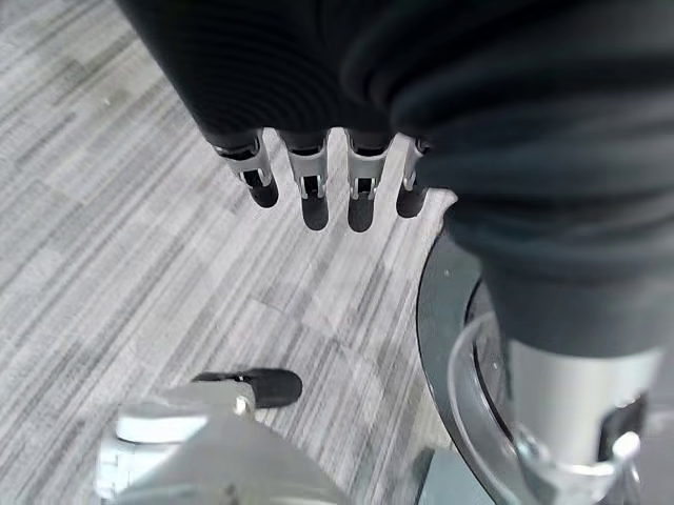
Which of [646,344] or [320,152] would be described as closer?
[646,344]

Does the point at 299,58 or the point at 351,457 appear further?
the point at 351,457

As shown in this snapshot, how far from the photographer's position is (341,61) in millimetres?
65

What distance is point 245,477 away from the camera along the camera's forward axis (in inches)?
7.42

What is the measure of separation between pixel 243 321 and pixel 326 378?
193 mm

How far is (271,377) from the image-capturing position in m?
0.564

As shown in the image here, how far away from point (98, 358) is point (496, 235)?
0.639m

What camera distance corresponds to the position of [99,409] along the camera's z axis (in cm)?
50.5

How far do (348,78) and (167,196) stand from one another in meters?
0.637

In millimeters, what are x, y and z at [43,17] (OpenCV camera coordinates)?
(-558, -475, 597)

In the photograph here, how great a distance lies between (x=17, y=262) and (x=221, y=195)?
32.8cm

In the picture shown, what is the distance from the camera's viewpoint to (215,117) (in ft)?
0.295

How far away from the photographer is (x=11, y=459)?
1.468ft

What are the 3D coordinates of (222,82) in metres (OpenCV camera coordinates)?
(-0.028, -0.044, 0.077)

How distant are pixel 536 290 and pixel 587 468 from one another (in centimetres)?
5.6

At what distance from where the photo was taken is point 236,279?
615mm

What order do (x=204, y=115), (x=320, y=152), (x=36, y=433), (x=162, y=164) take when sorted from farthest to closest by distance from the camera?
(x=162, y=164) → (x=36, y=433) → (x=320, y=152) → (x=204, y=115)

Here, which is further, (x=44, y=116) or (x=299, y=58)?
(x=44, y=116)

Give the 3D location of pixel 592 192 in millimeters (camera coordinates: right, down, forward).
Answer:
(39, -13, 52)

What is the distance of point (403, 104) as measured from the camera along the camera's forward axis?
65mm

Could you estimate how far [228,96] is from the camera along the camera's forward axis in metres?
0.082

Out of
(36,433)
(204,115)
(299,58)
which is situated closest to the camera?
(299,58)

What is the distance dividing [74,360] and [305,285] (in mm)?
388
